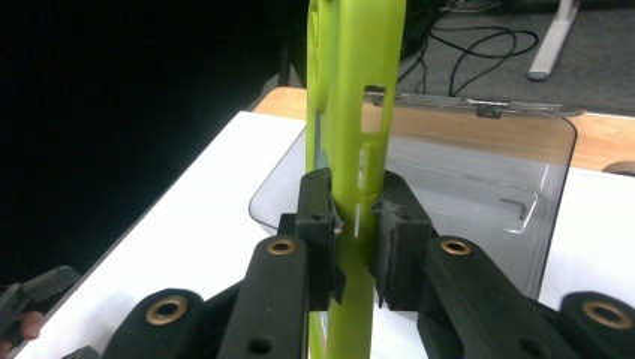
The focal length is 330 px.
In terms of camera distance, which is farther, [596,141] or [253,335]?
[596,141]

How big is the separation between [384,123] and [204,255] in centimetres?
38.7

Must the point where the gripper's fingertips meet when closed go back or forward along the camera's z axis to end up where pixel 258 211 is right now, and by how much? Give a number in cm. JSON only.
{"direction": "forward", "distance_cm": 19.0}

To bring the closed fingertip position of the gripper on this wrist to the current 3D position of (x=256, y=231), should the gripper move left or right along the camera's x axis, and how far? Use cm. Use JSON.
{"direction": "left", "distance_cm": 8.4}

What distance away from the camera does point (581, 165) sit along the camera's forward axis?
338mm

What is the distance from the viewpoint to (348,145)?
82 millimetres

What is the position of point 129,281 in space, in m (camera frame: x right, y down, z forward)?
(-0.249, 0.137, 0.430)

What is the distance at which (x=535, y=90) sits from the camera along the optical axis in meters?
1.187

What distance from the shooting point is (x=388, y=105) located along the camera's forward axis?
78 millimetres

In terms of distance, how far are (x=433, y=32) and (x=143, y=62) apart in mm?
1368

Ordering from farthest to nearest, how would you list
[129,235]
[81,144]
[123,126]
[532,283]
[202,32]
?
1. [202,32]
2. [123,126]
3. [81,144]
4. [129,235]
5. [532,283]

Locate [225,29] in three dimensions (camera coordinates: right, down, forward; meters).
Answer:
(-0.328, -0.536, 1.159)

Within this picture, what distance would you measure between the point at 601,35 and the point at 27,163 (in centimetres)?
190.9

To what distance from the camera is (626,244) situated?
0.864 ft

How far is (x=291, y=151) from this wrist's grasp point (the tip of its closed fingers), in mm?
221

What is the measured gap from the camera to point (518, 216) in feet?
1.009

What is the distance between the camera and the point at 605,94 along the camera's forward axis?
1072 millimetres

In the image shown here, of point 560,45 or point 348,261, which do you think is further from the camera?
point 560,45

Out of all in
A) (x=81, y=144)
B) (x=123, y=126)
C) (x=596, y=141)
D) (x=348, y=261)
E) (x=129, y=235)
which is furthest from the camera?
(x=123, y=126)

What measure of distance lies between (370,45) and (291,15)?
149.3 centimetres

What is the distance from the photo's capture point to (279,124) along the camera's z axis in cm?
53.4

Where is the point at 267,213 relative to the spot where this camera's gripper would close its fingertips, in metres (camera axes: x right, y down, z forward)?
(-0.056, 0.026, 0.197)

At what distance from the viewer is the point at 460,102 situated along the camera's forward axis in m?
0.292

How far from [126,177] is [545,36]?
1.619 metres

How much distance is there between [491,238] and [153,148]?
38.89 inches

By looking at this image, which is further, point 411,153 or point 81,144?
point 81,144

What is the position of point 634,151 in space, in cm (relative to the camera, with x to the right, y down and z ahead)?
(32.1, -2.7, 32.8)
